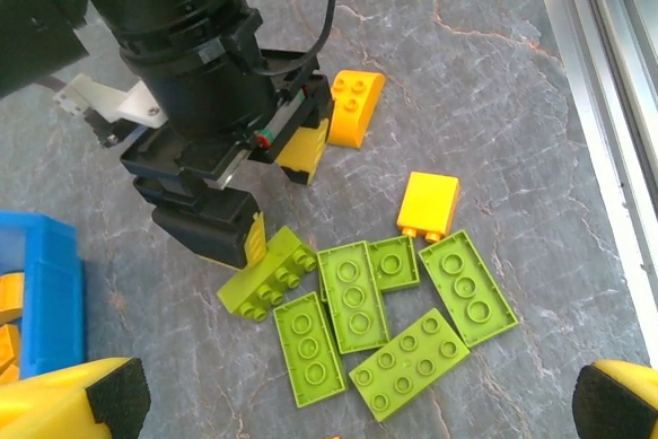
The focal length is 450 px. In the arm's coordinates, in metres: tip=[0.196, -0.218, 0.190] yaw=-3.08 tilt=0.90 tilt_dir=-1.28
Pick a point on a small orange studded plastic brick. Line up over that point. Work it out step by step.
Small orange studded plastic brick: at (357, 89)
Where the gripper would land: (454, 398)
Error right in the picture ≈ -0.048 m
Error up in the picture ≈ 0.210 m
Picture right, in the arm's axes = (cos(yaw), sin(yaw)) = (cos(-3.08), sin(-3.08)) = (-0.998, -0.062)
Picture up, in the arm's axes = (-sin(yaw), cos(yaw)) = (0.062, -0.998)
Move = error right · picture right + error up · picture up = -0.048 · (-0.998, -0.062) + 0.210 · (0.062, -0.998) = (0.061, -0.207) m
New position = tip + move = (0.196, -0.218) + (0.061, -0.207) = (0.257, -0.425) m
Length of the move = √(0.061² + (-0.207)²) = 0.216 m
Lined up already (within 0.02 m)? 0.216 ≥ 0.02, so no
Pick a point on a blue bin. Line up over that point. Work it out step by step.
Blue bin: at (38, 247)
Where the gripper would land: (454, 398)
Error right in the picture ≈ -0.283 m
Error up in the picture ≈ 0.104 m
Picture right, in the arm's axes = (cos(yaw), sin(yaw)) = (cos(-3.08), sin(-3.08)) = (-0.998, -0.062)
Picture up, in the arm's axes = (-sin(yaw), cos(yaw)) = (0.062, -0.998)
Move = error right · picture right + error up · picture up = -0.283 · (-0.998, -0.062) + 0.104 · (0.062, -0.998) = (0.289, -0.086) m
New position = tip + move = (0.196, -0.218) + (0.289, -0.086) = (0.485, -0.304) m
Length of the move = √(0.289² + (-0.086)²) = 0.302 m
Lined up already (within 0.02 m)? 0.302 ≥ 0.02, so no
